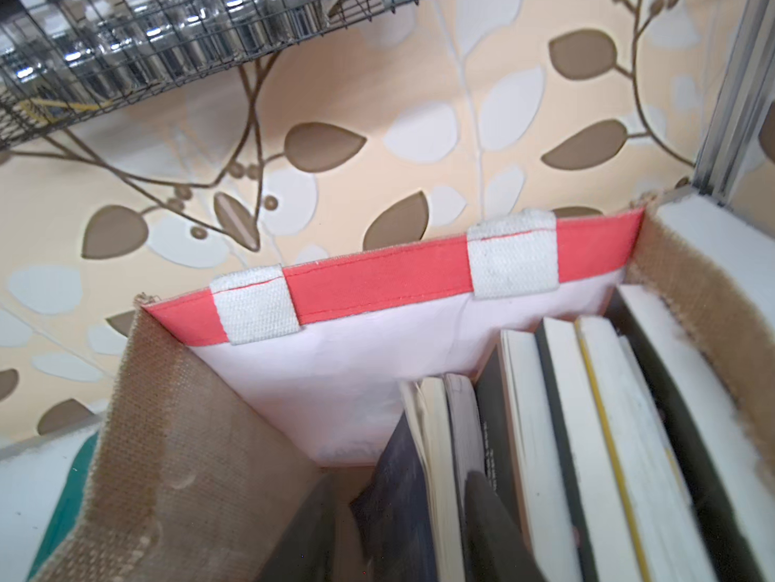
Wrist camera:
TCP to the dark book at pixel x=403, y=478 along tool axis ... 7.6 cm
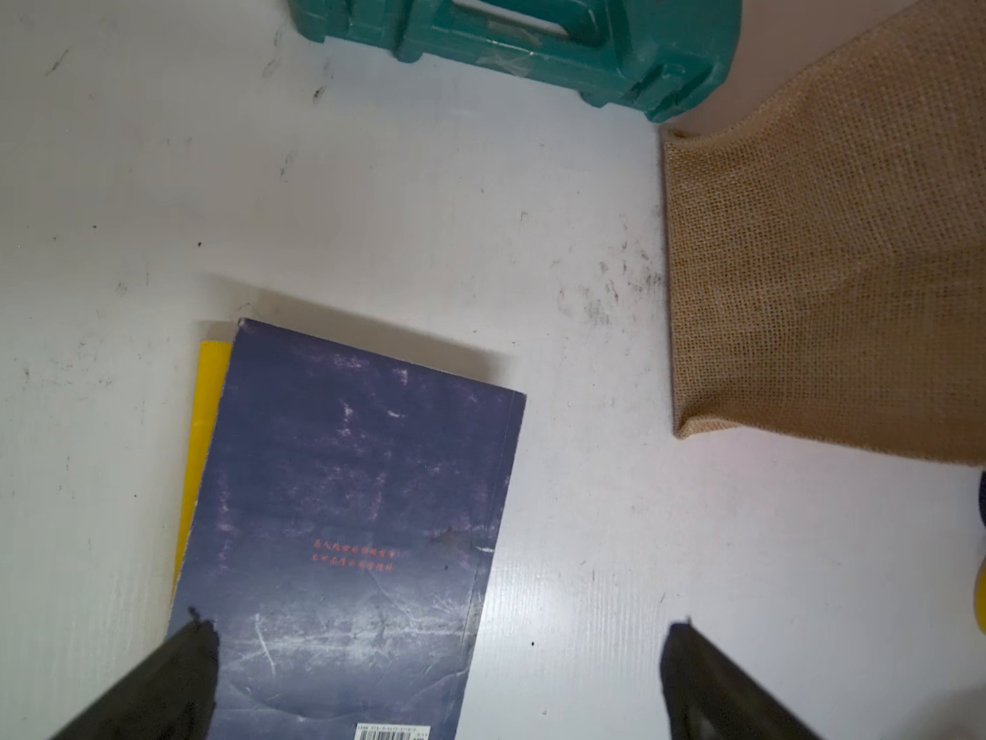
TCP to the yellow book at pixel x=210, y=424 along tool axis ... 11.8 cm
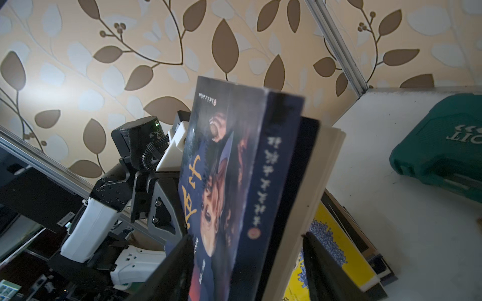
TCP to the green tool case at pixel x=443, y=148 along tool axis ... 20.7 cm
